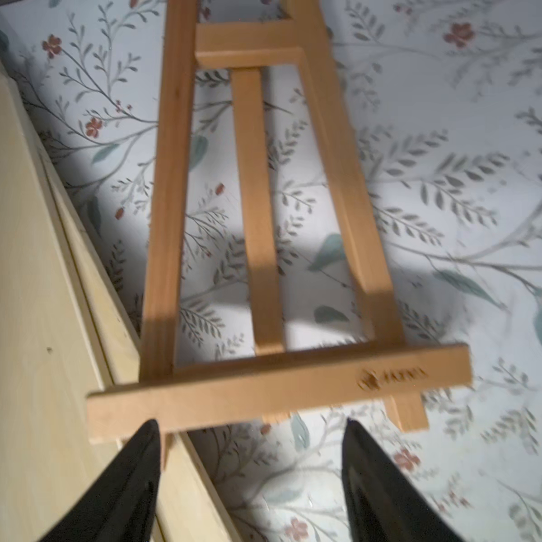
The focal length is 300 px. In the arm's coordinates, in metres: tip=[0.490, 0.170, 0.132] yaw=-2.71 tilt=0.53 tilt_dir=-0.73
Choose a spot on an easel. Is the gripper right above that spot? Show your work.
Easel: at (278, 382)
Spot straight below the gripper: (282, 380)
Offset right in the image ≈ -0.001 m
Offset up in the image ≈ 0.000 m
Image right, in the arm's axes = (cos(yaw), sin(yaw)) = (cos(-2.71), sin(-2.71)) = (-0.908, -0.418)
Image up, in the arm's axes = (-sin(yaw), cos(yaw)) = (0.418, -0.908)
Move = offset right × image right + offset up × image up = -0.001 × (-0.908, -0.418) + 0.000 × (0.418, -0.908) = (0.001, 0.000) m
Goal = tip + move = (0.490, 0.170) + (0.001, 0.000) = (0.491, 0.170) m
Distance to move = √(0.001² + 0.000²) = 0.001 m
Lined up (within 0.02 m)? 0.001 < 0.02, so yes
